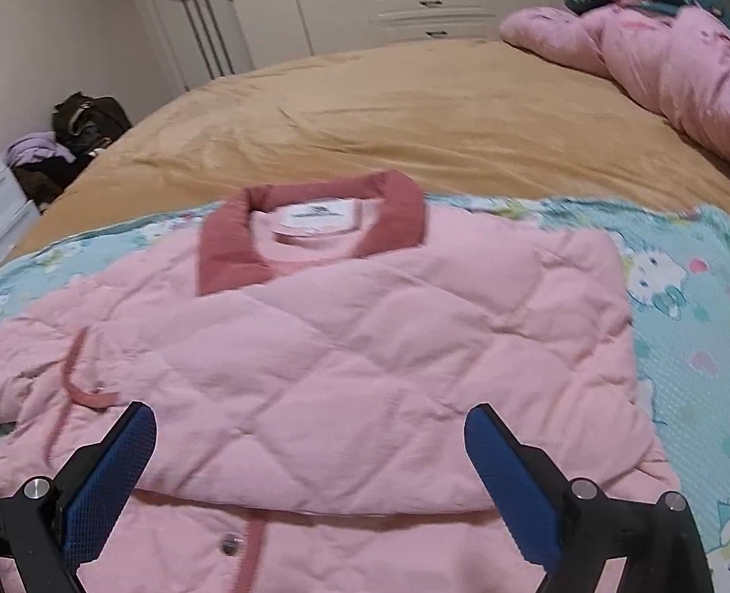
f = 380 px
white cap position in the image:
No white cap in this image.
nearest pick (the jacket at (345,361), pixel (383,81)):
The jacket at (345,361).
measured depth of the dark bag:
154.1 cm.
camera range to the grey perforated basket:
No grey perforated basket in view.
